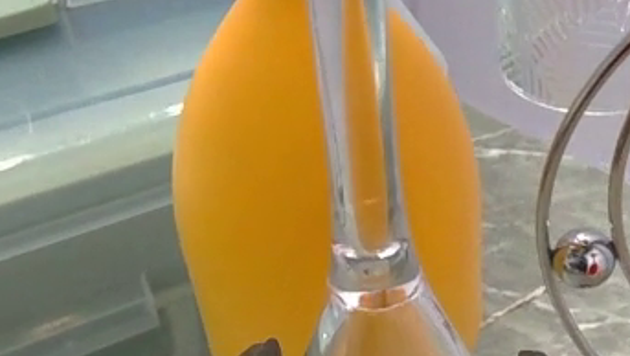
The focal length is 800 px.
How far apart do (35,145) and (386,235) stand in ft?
0.86

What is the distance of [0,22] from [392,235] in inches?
10.97

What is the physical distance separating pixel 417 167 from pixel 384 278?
7.7 centimetres

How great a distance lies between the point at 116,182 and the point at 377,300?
0.24 metres

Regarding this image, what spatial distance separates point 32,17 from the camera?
35.9 centimetres

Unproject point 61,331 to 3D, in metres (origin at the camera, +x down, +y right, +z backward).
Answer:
(0.069, -0.110, -0.365)

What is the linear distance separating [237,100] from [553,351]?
0.33m

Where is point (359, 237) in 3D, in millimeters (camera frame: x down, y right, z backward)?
(9, 7, -119)

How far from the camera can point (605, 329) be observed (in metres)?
0.46

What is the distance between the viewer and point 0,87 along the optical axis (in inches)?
14.27

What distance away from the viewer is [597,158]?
0.62 metres

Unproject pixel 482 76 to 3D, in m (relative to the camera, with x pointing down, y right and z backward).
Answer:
(-0.090, 0.151, -0.713)

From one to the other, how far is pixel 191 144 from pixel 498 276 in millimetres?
361

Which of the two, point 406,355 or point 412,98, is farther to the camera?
point 412,98

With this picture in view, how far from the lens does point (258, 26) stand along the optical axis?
18.2 centimetres

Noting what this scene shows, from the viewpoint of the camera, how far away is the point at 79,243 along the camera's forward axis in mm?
342

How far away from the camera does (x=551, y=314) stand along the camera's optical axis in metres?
0.48

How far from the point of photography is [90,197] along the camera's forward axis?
0.34 metres

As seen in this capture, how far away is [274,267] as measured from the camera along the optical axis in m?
0.20
